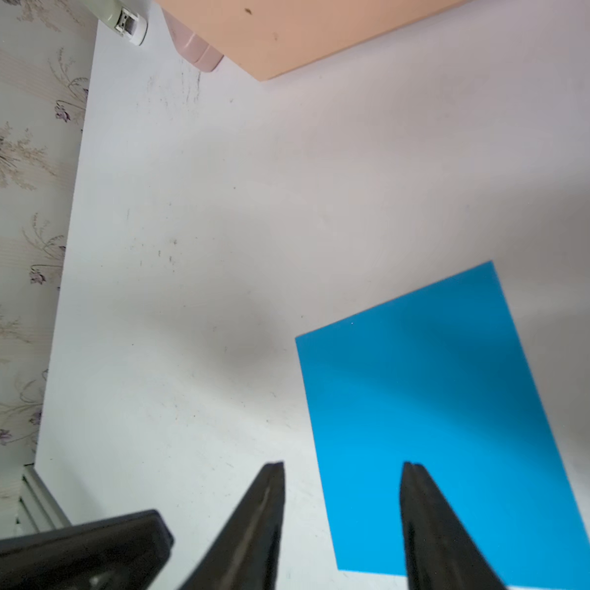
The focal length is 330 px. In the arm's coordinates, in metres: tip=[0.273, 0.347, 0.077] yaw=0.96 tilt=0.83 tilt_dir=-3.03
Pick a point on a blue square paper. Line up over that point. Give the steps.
Blue square paper: at (419, 386)
Where the gripper would land: (428, 428)
Error right in the picture ~ -0.003 m
Error up in the picture ~ 0.017 m
Picture right, in the arm's axes = (cos(yaw), sin(yaw)) = (cos(0.96), sin(0.96)) = (0.574, 0.819)
Picture up, in the arm's axes = (-sin(yaw), cos(yaw)) = (-0.819, 0.574)
Move = error right * picture right + error up * picture up = -0.003 * (0.574, 0.819) + 0.017 * (-0.819, 0.574) = (-0.016, 0.007) m
New position = tip + move = (0.273, 0.347) + (-0.016, 0.007) = (0.257, 0.354) m
Distance to move = sqrt((-0.016)**2 + 0.007**2) = 0.017 m
Lined up before moving (within 0.02 m)? 0.017 < 0.02, so yes
